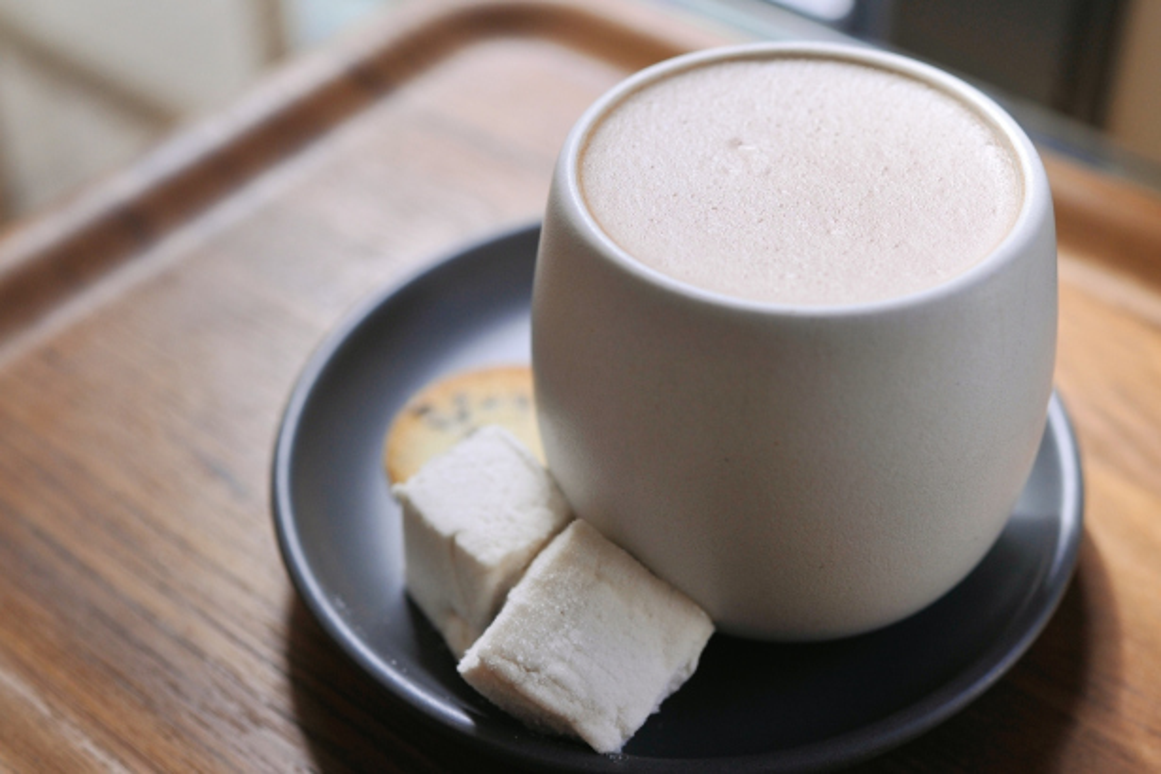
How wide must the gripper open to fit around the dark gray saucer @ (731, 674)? 131 mm.
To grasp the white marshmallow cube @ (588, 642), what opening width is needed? 35 mm.
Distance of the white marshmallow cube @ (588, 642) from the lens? 291 mm.
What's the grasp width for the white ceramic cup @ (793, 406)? 92 mm.
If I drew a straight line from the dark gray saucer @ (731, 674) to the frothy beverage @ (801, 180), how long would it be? 85 mm.
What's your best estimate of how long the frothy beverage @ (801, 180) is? 73 mm.
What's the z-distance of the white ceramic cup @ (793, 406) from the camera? 273 mm.
